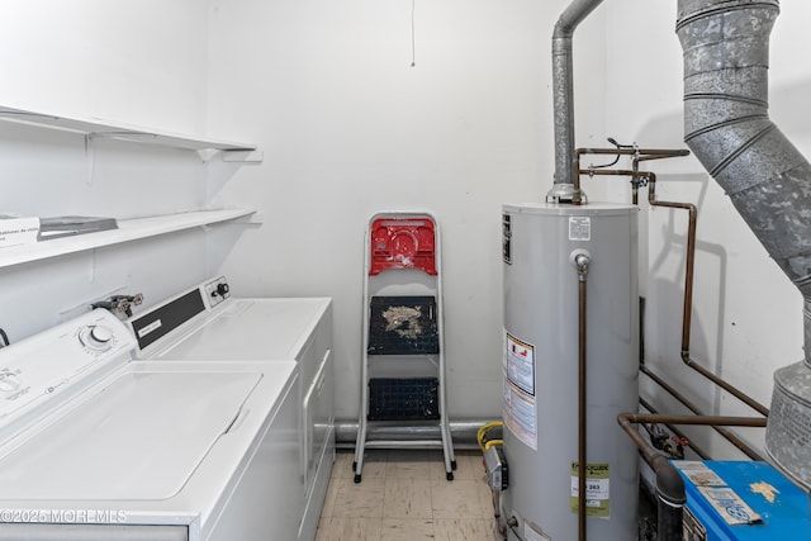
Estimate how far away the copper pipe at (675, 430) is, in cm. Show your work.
Opposite edges: (639, 397), (708, 458)
True span ~ 35.2 cm
Apparent span = sqrt((708 - 639)**2 + (458 - 397)**2) = 92 px
Focal length ~ 460 px
Depth = focal length * true span / apparent span = 460 * 35.2 / 92 = 176.0 cm
